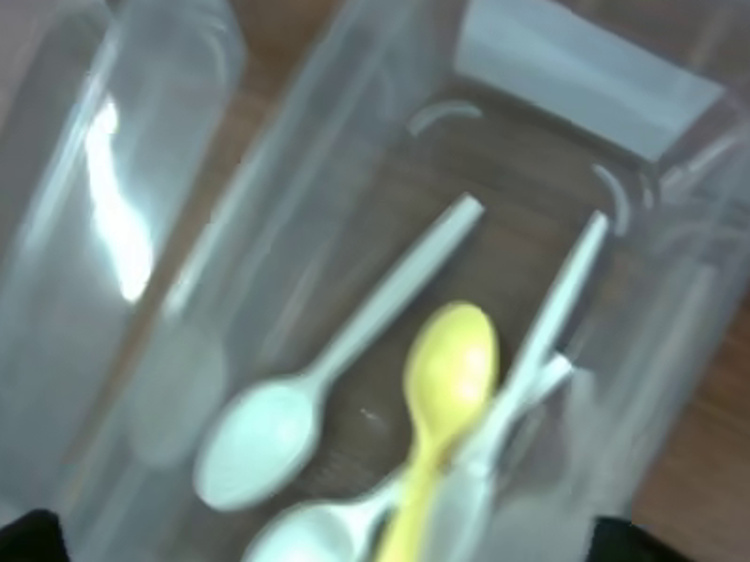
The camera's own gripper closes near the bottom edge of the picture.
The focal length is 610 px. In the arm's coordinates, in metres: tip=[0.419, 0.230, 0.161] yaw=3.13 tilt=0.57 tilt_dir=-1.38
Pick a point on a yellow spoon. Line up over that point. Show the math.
Yellow spoon: at (440, 406)
Where the gripper would land: (377, 449)
Offset right in the picture ≈ 0.026 m
Offset up in the picture ≈ 0.019 m
Picture right, in the arm's axes = (cos(yaw), sin(yaw)) = (cos(3.13), sin(3.13)) = (-1.000, 0.012)
Picture up, in the arm's axes = (-sin(yaw), cos(yaw)) = (-0.012, -1.000)
Move = offset right * picture right + offset up * picture up = 0.026 * (-1.000, 0.012) + 0.019 * (-0.012, -1.000) = (-0.026, -0.019) m
New position = tip + move = (0.419, 0.230) + (-0.026, -0.019) = (0.393, 0.211) m
Length of the move = sqrt((-0.026)^2 + (-0.019)^2) = 0.032 m
Already lined up (within 0.02 m)? 0.032 >= 0.02, so no
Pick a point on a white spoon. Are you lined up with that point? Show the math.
White spoon: at (275, 425)
Where the gripper would land: (377, 449)
Offset right in the picture ≈ -0.041 m
Offset up in the picture ≈ 0.011 m
Picture right, in the arm's axes = (cos(yaw), sin(yaw)) = (cos(3.13), sin(3.13)) = (-1.000, 0.012)
Picture up, in the arm's axes = (-sin(yaw), cos(yaw)) = (-0.012, -1.000)
Move = offset right * picture right + offset up * picture up = -0.041 * (-1.000, 0.012) + 0.011 * (-0.012, -1.000) = (0.041, -0.011) m
New position = tip + move = (0.419, 0.230) + (0.041, -0.011) = (0.460, 0.219) m
Length of the move = sqrt(0.041^2 + (-0.011)^2) = 0.042 m
Lined up (within 0.02 m)? 0.042 >= 0.02, so no
